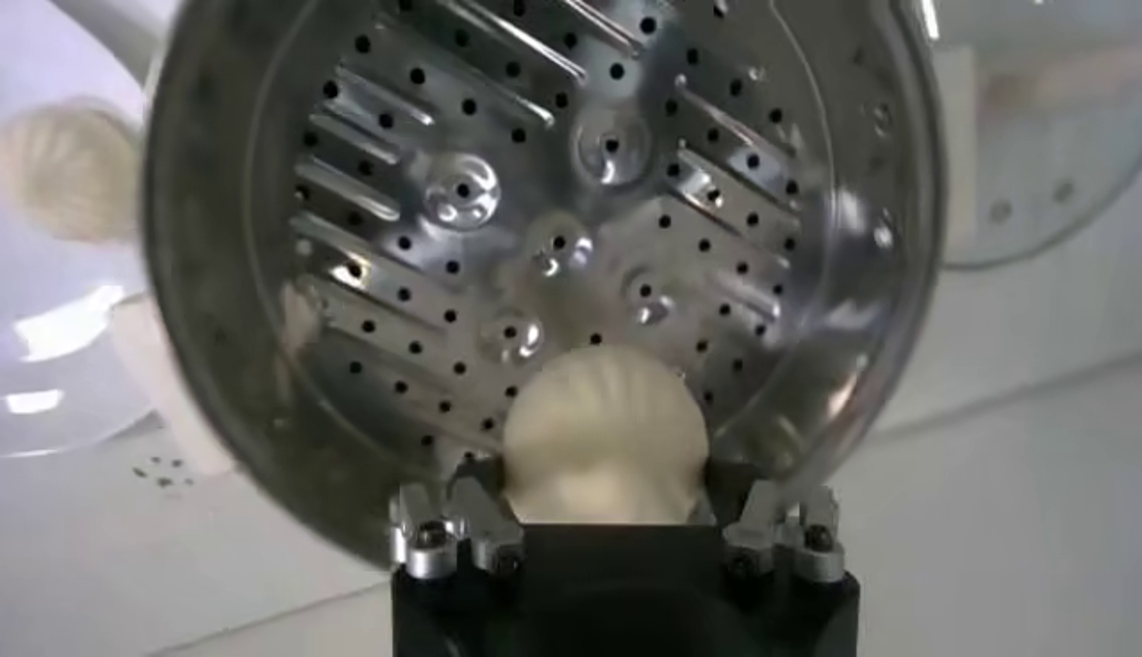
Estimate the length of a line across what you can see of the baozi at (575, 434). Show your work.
Actual size ≈ 8.1 cm
Endpoints: (504, 434), (707, 434)
Size in the image = 707 - 504 = 203 px
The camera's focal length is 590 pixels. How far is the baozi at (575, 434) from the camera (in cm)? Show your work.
Depth = focal length · actual size / size in the image = 590 · 8.1 / 203 = 23.5 cm
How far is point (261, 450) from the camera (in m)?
0.230
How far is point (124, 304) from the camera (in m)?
0.223
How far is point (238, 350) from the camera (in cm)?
24.9
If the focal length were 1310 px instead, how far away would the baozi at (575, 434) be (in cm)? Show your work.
Depth = focal length · actual size / size in the image = 1310 · 8.1 / 203 = 52.3 cm
